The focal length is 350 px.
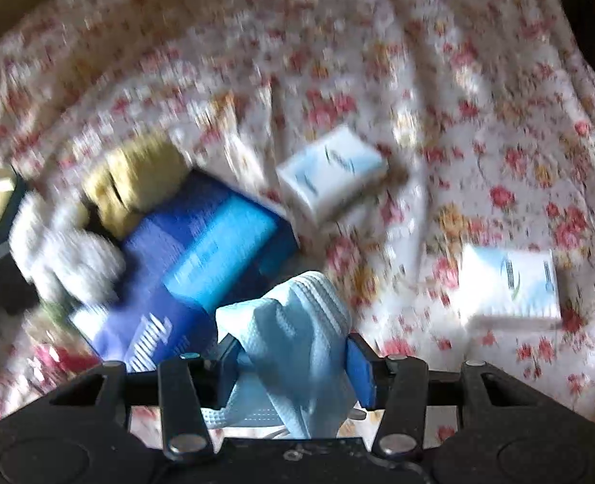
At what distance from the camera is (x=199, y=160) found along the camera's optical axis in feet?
1.061

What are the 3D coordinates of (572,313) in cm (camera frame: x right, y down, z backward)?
(21.5, 5.4, -21.5)

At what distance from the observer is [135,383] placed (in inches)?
3.21

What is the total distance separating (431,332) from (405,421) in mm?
183

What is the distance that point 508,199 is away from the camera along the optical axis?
0.883 feet

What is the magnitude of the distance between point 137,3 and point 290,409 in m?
0.561

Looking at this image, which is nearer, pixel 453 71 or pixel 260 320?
pixel 260 320

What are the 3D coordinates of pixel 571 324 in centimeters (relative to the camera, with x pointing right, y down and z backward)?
(21.1, 6.1, -21.1)

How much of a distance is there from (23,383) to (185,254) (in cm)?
21.2

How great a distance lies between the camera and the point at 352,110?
1.094 feet

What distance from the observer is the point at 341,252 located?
254 mm

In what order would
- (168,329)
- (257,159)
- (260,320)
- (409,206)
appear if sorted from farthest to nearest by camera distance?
(257,159) → (409,206) → (168,329) → (260,320)

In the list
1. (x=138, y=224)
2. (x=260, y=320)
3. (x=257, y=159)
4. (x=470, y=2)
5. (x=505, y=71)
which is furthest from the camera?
(x=470, y=2)

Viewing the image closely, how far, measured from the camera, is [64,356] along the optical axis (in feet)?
0.750

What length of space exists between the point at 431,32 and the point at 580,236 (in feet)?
1.041

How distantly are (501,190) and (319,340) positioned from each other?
0.238m

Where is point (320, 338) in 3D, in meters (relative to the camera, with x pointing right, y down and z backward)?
(0.009, 0.035, -0.128)

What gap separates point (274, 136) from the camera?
0.316 meters

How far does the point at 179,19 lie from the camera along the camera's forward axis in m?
0.443

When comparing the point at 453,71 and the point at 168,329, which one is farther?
the point at 453,71

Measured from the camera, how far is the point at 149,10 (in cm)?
42.6

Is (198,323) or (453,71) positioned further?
(453,71)

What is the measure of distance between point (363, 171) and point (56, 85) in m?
0.406
